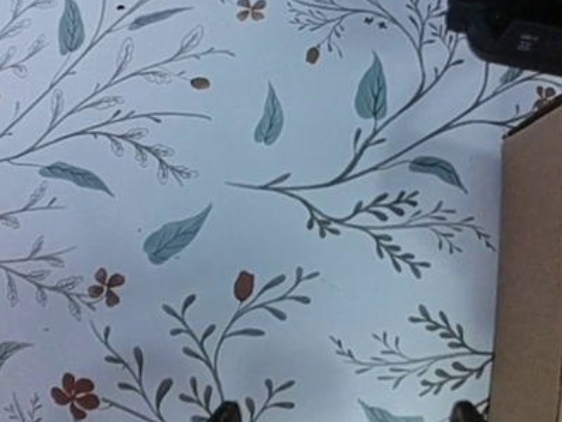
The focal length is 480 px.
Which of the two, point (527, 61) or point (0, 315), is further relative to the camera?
point (0, 315)

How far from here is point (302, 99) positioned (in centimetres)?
19.6

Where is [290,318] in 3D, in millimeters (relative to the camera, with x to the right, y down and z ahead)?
(3, 41, 181)

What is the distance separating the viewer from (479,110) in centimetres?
19.9

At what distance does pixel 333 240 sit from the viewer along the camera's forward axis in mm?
187

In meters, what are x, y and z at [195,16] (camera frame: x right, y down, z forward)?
(-0.040, -0.086, 0.201)

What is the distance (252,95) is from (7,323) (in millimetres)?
140

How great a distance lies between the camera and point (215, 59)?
19.7 centimetres

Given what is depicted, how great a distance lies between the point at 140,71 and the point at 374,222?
0.384 ft

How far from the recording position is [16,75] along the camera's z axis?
193 mm

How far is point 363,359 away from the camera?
179 mm

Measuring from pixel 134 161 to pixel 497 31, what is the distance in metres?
0.148

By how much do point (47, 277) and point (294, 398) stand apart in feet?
0.355

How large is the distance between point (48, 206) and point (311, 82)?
0.122 m

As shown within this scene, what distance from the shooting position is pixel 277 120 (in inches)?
7.63

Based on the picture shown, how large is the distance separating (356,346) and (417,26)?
144 mm

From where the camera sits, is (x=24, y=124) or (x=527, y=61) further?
(x=24, y=124)

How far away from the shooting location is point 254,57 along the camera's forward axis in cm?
19.8

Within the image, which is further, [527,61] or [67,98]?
[67,98]

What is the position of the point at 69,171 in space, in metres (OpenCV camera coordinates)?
(-0.088, -0.015, 0.187)

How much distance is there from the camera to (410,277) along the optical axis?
18.5cm
